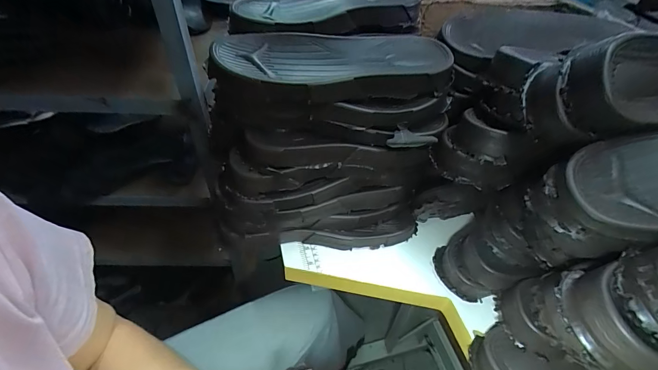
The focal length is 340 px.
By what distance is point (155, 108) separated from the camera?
55.2 cm

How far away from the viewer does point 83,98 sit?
0.541 metres

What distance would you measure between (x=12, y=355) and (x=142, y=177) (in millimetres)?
567

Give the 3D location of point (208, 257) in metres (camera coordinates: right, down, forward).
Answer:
(-0.292, 0.177, 0.819)

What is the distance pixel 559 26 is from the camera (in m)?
0.509

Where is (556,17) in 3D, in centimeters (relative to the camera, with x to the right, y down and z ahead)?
(35.2, -25.9, 52.2)

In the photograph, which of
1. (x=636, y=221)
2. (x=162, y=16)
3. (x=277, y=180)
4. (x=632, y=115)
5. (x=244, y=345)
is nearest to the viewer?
(x=636, y=221)

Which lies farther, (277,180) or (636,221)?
(277,180)

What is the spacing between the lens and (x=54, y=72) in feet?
1.933

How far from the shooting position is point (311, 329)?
1.893 ft

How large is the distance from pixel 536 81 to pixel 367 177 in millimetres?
217

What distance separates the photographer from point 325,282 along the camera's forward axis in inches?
18.80

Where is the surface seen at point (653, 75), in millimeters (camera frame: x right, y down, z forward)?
(305, -103, 316)

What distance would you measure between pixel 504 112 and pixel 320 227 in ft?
0.884

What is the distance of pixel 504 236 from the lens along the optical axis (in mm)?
413

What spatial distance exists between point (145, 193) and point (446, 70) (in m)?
0.618

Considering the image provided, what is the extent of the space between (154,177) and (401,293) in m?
0.565

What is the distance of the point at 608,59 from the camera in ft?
0.963

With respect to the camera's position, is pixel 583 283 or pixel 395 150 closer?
pixel 583 283

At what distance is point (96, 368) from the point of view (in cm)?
31.7

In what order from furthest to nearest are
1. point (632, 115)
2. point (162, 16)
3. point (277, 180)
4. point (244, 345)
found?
point (244, 345) > point (162, 16) > point (277, 180) > point (632, 115)

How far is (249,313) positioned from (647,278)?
500 mm
